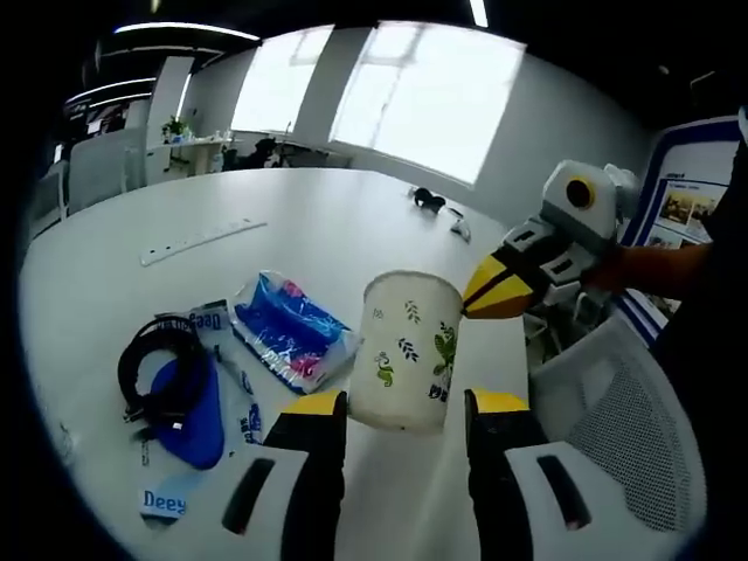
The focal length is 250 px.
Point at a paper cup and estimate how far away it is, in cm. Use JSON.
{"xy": [401, 379], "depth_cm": 11.0}
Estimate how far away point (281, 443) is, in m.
0.06
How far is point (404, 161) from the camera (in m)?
2.26
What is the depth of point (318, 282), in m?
0.36
